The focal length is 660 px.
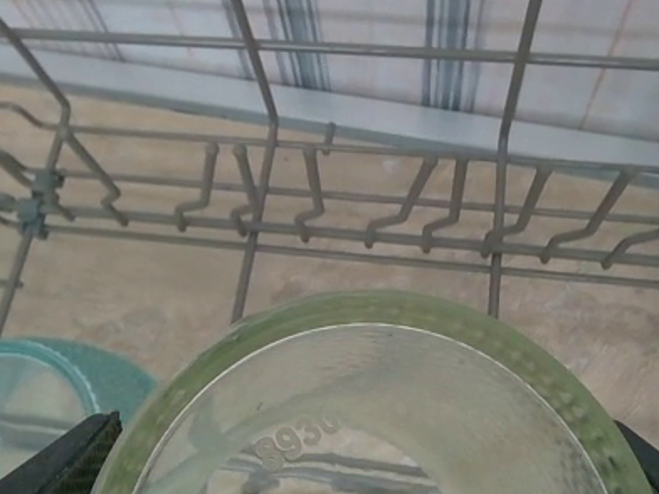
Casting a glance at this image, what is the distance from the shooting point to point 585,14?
296 mm

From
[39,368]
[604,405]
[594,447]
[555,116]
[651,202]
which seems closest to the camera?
[594,447]

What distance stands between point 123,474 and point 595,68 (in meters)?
0.311

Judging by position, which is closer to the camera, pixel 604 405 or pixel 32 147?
pixel 604 405

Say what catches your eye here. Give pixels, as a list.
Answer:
- green tumbler (384, 489)

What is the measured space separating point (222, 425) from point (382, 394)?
0.025 meters

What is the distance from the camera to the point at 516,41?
322 millimetres

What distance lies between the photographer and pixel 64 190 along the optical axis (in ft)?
1.206

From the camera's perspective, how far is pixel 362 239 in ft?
1.103

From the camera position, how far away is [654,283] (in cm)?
30.9

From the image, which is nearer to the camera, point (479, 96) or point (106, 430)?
point (106, 430)

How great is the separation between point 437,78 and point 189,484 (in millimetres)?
307

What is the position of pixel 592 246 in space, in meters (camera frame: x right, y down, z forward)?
(0.130, 0.000, 0.322)

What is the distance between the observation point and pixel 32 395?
174mm

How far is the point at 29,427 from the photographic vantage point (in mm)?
171

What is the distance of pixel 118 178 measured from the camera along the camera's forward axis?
1.205ft

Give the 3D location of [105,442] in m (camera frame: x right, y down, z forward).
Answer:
(-0.030, 0.026, 0.090)

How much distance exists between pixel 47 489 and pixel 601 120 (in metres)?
0.343
